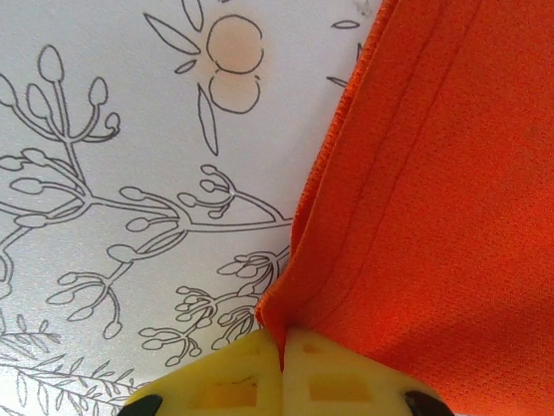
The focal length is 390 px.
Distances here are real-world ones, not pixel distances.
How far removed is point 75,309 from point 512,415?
0.12m

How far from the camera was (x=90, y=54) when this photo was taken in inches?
2.67

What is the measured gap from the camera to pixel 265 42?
0.07 m

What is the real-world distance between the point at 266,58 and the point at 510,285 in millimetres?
80

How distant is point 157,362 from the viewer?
0.09 meters

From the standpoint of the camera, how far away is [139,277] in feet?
0.27

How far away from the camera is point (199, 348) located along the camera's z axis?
0.302 feet

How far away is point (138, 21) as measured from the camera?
0.221ft

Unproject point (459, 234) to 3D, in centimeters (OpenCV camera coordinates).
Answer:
(4.2, 0.6, 9.0)

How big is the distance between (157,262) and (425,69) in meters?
0.07

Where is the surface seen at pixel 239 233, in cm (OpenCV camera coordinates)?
(-0.8, 0.6, 8.4)

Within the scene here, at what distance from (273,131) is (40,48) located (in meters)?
0.04

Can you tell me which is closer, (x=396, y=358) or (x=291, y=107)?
(x=291, y=107)

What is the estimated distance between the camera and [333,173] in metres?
0.08

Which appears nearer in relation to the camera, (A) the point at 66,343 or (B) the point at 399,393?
(B) the point at 399,393

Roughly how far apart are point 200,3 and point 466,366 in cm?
10.4

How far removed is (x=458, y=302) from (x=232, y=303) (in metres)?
0.06

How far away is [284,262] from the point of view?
8.8cm

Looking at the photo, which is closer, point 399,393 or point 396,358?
point 399,393

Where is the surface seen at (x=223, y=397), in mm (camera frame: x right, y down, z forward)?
(-10, 36, 73)

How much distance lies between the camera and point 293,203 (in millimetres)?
83
